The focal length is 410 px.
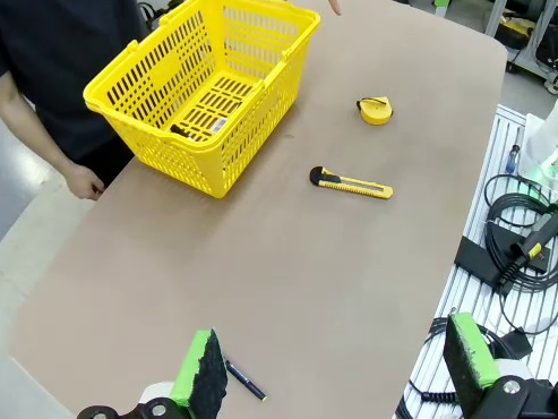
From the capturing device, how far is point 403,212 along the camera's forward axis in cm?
66.8

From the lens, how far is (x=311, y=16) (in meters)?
0.647

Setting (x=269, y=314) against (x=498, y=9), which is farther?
(x=498, y=9)

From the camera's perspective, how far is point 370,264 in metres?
0.623

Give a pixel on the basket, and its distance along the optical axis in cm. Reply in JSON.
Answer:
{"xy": [242, 6], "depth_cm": 69.9}

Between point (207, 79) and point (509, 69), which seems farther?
point (509, 69)

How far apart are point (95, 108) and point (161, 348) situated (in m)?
0.365

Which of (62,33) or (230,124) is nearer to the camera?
(230,124)

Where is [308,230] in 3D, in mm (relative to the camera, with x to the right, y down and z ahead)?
(47, 34, 656)

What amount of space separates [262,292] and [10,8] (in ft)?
2.128

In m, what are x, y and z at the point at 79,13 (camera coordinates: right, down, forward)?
(-0.381, -0.365, 0.649)

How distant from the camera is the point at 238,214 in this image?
0.675m

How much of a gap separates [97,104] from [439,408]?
74.2 cm

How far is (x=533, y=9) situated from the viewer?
2067 mm

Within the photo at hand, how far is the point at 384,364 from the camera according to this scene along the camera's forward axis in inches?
21.44

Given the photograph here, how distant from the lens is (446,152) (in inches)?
28.80

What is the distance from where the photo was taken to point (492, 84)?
0.834 metres

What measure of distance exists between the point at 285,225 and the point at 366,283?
0.520 ft
